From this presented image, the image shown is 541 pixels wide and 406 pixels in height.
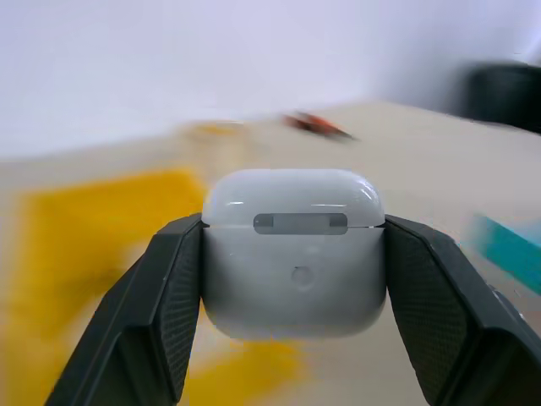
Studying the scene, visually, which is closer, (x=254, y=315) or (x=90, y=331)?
(x=90, y=331)

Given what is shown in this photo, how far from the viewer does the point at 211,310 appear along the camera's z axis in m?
0.09

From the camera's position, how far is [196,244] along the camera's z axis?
88 millimetres

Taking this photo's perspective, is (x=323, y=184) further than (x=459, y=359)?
Yes

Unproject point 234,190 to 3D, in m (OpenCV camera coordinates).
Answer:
(-0.009, -0.004, 0.088)

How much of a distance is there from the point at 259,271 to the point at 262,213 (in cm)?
1.5

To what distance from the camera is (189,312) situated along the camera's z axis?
0.261 ft

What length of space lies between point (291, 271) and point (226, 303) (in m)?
0.02

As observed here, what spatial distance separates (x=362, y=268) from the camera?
0.290 ft

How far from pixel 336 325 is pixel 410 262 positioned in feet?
0.08

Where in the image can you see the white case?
[294, 254]

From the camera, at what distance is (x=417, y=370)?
7.5cm

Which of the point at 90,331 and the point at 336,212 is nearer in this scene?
the point at 90,331

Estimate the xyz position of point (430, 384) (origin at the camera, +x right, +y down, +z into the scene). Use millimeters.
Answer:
(34, 38, 69)

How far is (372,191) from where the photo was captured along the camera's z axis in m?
0.09

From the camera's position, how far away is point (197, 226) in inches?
3.50

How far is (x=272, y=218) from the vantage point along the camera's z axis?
0.286 ft

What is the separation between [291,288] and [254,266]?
0.01m
